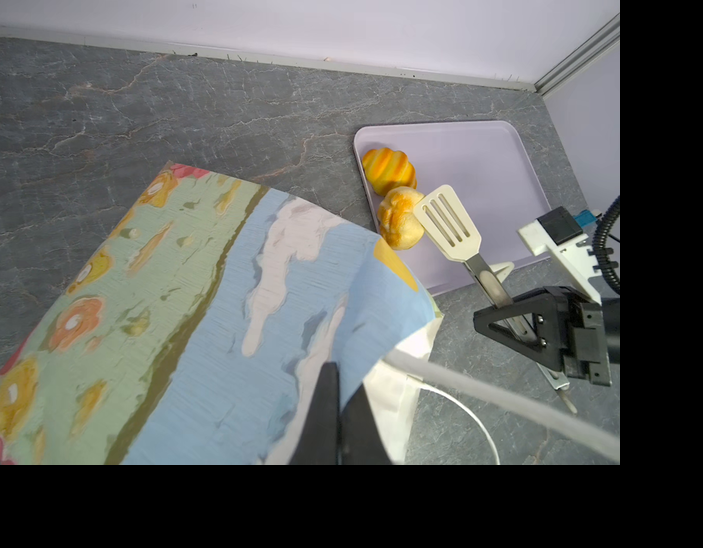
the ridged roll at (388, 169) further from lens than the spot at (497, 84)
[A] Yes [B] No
[B] No
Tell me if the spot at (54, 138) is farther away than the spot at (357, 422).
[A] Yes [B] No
[A] Yes
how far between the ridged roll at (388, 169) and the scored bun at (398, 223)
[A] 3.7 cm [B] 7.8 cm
[B] 7.8 cm
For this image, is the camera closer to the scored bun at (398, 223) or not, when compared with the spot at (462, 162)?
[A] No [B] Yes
[B] Yes
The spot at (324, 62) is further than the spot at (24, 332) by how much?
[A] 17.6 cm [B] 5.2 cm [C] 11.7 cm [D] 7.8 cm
[A] 17.6 cm
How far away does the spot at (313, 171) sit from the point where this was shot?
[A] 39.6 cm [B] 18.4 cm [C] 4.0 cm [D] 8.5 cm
[A] 39.6 cm
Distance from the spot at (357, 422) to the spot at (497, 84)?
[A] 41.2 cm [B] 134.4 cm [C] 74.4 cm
[C] 74.4 cm
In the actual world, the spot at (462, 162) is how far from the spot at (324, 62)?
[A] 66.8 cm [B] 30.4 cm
[B] 30.4 cm
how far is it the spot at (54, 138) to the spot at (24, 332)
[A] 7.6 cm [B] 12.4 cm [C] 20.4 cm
[C] 20.4 cm
